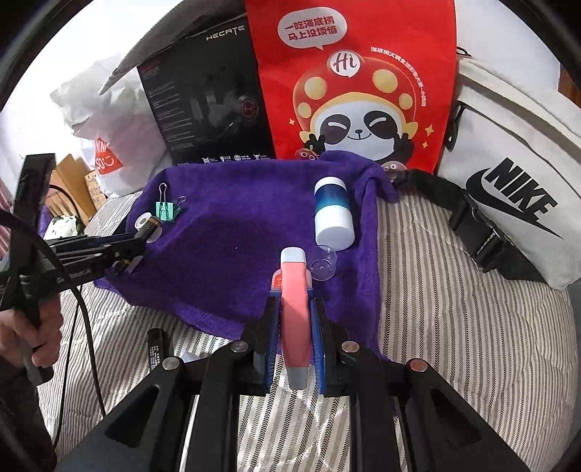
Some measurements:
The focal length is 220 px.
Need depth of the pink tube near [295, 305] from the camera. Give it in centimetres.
approx. 11.5 centimetres
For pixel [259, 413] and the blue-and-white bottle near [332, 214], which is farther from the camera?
the blue-and-white bottle near [332, 214]
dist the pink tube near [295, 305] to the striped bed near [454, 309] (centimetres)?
approx. 15.5 centimetres
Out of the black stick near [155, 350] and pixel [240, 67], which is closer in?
the black stick near [155, 350]
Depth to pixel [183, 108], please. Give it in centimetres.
approx. 26.5 centimetres
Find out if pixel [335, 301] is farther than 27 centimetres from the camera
nope
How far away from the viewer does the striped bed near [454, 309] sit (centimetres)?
approx. 16.1 centimetres
